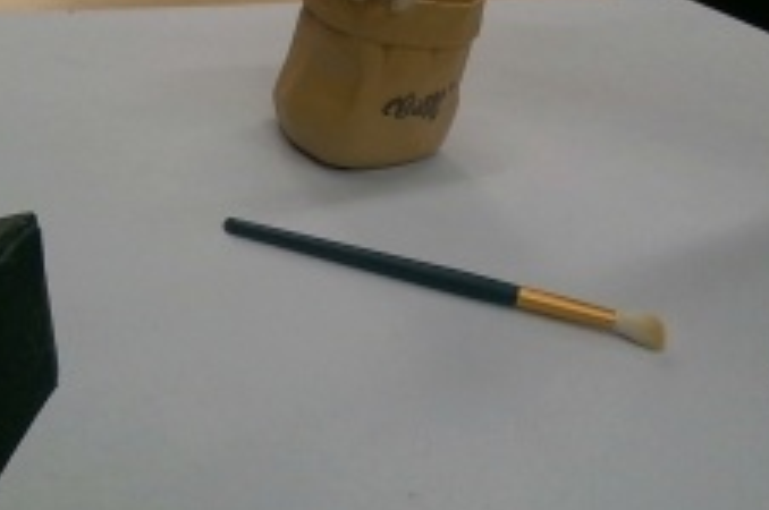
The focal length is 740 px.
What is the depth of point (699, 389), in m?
0.249
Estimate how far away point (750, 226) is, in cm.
35.5
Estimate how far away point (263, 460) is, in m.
0.193
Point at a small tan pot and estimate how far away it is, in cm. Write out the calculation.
Location: (369, 86)
Edges: (295, 41), (459, 86)
Span in the image = √((459 − 295)² + (86 − 41)²) = 170 px
Actual span ≈ 7.4 cm
Depth = focal length × actual span / span in the image = 740 × 7.4 / 170 = 32.2 cm
